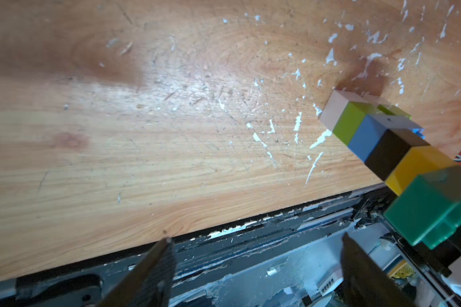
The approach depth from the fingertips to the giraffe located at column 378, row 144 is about 7.5cm.
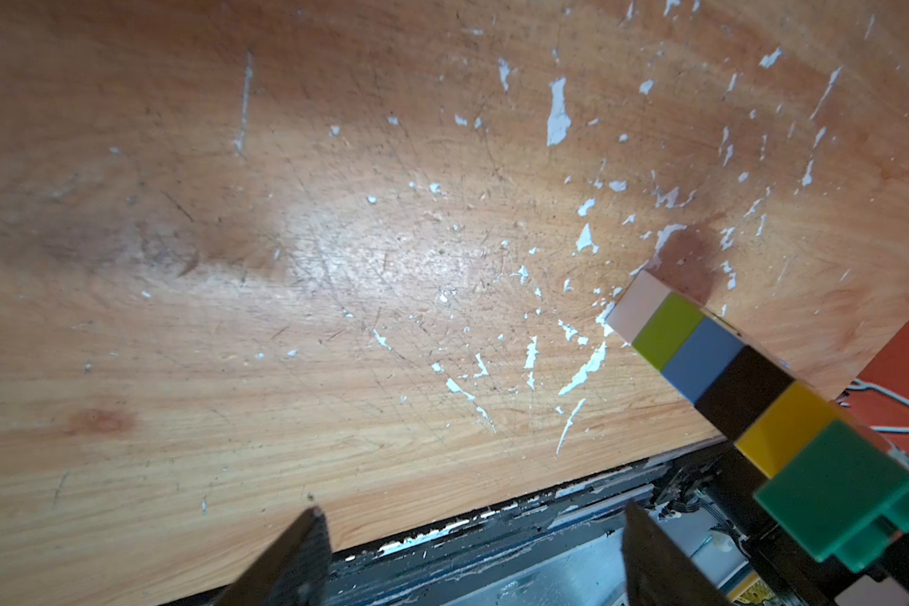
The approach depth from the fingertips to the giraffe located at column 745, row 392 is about 5.8cm.
